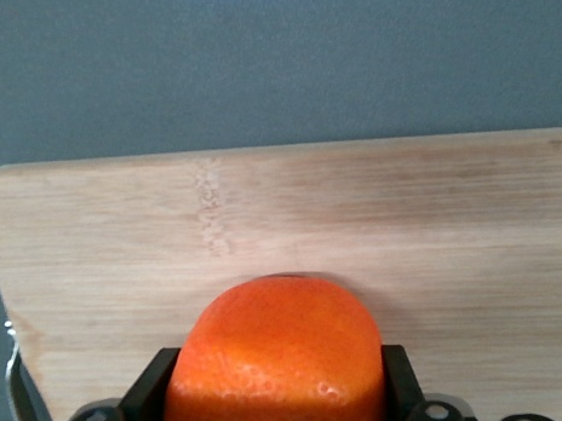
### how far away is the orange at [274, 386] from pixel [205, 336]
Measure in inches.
Roughly 1.0 in in a straight line.

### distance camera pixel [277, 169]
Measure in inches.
It's roughly 6.1 in from the lens.

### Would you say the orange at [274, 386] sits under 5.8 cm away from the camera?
no

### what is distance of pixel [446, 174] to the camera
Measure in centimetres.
Pixel [446, 174] sits about 14.6 cm away.

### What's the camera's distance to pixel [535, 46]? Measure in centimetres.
Approximately 14.1 cm.

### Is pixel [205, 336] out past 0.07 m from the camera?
yes

